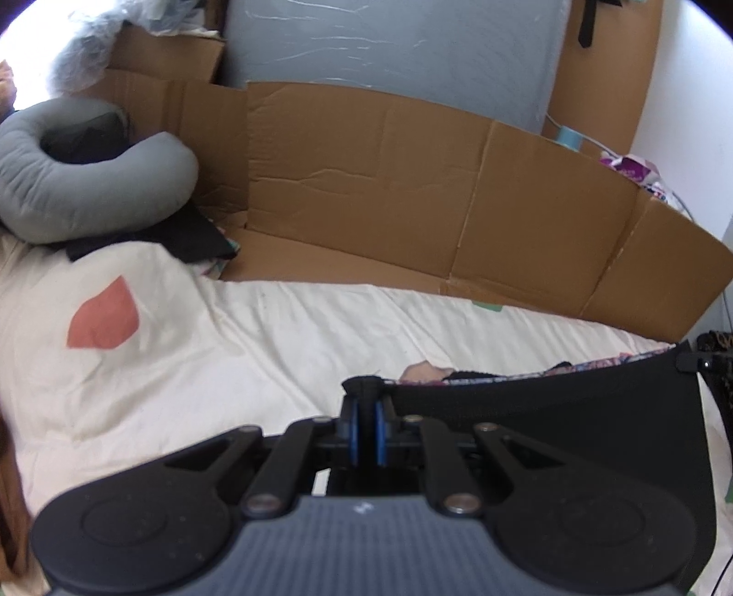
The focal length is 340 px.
the depth at the flattened cardboard wall located at (412, 193)?
Approx. 390 millimeters.
Out of the cream bedsheet located at (229, 358) and the spot at pixel (615, 217), which one is the farther away?
The spot at pixel (615, 217).
So how far away from us is the spot at pixel (237, 75) in this picture?
Approx. 344 millimeters.
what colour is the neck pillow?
grey
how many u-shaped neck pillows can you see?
just one
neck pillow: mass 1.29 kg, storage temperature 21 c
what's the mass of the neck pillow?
the neck pillow's mass is 1.29 kg.
Next, the distance between the flattened cardboard wall located at (412, 193) and the cream bedsheet located at (229, 358).
Approx. 283 millimeters.
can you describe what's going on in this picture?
a gripper is holding up a piece of dark fabric over a pale sheet, with a neck pillow and cardboard behind it.
